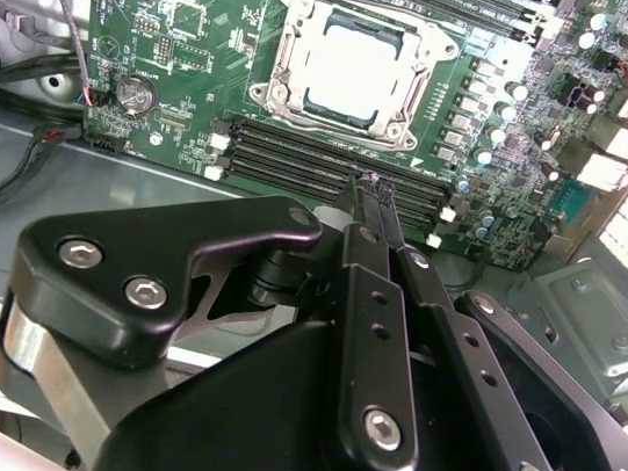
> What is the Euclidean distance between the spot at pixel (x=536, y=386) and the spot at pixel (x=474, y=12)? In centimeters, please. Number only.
20.5
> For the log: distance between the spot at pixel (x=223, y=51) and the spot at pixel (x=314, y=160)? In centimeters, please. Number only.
8.0
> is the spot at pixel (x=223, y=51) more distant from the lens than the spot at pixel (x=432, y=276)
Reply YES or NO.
YES.
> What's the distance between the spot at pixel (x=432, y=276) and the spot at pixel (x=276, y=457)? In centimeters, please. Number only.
7.2
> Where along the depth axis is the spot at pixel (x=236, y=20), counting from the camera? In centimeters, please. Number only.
24.6
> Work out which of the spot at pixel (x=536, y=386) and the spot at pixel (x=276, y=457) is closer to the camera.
spot at pixel (x=276, y=457)
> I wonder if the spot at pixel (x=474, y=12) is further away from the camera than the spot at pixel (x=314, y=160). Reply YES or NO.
NO.
